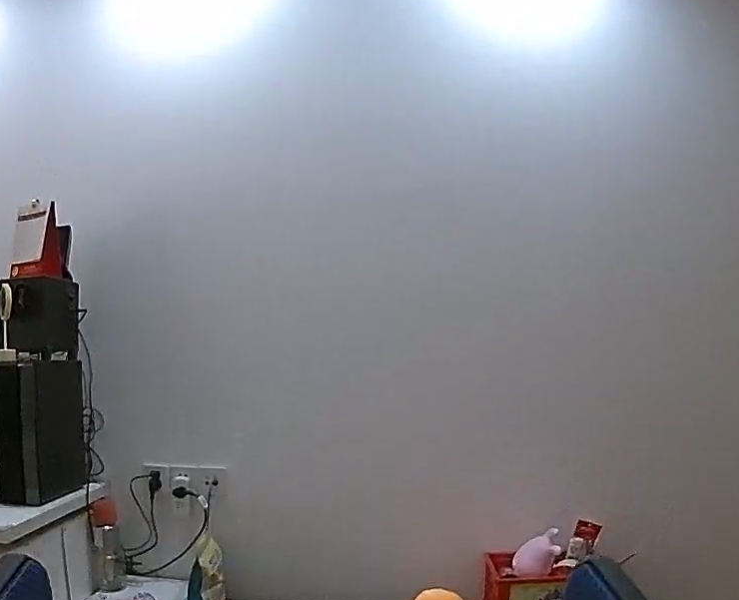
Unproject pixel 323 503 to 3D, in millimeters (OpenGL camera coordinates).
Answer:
(-121, -548, -1598)

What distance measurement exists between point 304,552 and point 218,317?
69.2 centimetres

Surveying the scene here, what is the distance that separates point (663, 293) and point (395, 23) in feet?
3.667

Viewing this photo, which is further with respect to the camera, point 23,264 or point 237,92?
point 237,92

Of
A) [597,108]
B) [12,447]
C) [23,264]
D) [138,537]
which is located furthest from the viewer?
[597,108]

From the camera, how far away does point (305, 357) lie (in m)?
1.646

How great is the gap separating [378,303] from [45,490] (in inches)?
39.39

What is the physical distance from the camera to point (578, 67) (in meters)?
1.742

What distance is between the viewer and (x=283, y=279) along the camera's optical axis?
5.488 feet

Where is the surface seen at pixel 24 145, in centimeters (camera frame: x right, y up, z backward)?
(-110.2, 54.4, -174.9)

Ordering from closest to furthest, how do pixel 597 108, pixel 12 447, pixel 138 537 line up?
pixel 12 447, pixel 138 537, pixel 597 108

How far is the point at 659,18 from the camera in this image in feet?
5.792

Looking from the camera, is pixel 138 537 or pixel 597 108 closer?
pixel 138 537

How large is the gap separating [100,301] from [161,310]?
0.197 m

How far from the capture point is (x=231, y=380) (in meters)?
1.641

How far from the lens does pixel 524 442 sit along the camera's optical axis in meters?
1.616

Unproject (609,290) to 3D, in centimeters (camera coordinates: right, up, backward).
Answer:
(68.3, 4.4, -166.3)

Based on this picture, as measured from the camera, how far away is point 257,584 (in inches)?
61.83

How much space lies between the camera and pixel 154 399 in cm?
163.8

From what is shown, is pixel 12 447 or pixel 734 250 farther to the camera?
pixel 734 250

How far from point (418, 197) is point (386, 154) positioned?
0.153 metres

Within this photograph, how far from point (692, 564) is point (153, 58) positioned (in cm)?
228.1

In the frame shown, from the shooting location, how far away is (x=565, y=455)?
1.611 m
